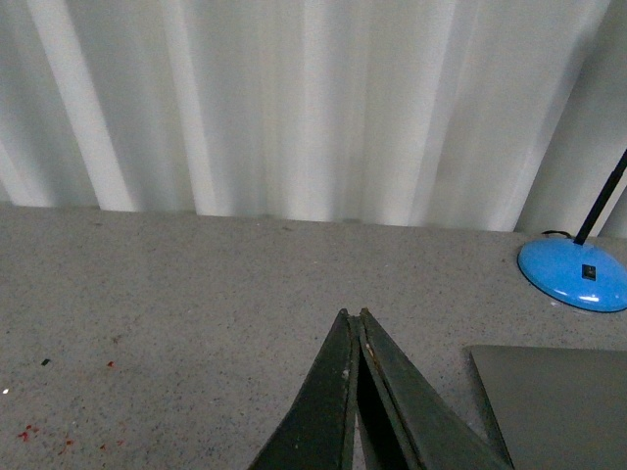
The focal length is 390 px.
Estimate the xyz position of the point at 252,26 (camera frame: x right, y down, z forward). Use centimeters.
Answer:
(-7.2, -25.0, 45.5)

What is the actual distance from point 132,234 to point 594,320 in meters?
0.606

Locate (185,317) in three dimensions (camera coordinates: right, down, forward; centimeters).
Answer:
(-14.0, 8.4, 42.6)

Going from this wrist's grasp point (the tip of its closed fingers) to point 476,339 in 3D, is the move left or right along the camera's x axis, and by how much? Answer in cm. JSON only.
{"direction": "right", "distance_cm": 16.7}

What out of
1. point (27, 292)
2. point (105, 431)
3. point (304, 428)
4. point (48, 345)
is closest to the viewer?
point (304, 428)

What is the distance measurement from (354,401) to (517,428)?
339 millimetres

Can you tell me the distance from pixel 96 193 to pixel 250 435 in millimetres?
458

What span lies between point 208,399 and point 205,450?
4.7 cm

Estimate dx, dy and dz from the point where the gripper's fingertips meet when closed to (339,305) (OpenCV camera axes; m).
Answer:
(0.021, 0.053, 0.352)

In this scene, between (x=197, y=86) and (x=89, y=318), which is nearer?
(x=89, y=318)

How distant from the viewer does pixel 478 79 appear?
0.488 metres

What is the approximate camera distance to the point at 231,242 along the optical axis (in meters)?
0.552

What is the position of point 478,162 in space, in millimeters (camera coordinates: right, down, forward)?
(239, -114, 563)

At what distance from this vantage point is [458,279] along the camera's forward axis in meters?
0.503

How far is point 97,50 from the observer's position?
1.543 ft

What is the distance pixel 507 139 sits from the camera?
0.527m

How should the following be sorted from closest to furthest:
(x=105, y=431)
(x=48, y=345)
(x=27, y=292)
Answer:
(x=105, y=431) < (x=48, y=345) < (x=27, y=292)

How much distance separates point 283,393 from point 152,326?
16.3cm

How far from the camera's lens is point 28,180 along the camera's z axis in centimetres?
57.9

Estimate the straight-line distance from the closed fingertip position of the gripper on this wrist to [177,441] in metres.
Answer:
0.280

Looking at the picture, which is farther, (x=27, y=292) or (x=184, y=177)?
(x=184, y=177)

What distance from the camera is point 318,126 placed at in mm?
512

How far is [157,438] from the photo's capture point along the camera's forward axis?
0.314m

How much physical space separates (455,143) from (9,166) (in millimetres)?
640

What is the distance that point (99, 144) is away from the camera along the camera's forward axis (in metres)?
0.534

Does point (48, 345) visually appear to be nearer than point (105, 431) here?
No

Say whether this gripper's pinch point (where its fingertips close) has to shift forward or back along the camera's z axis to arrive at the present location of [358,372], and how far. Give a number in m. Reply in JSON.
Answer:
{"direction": "back", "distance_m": 0.021}
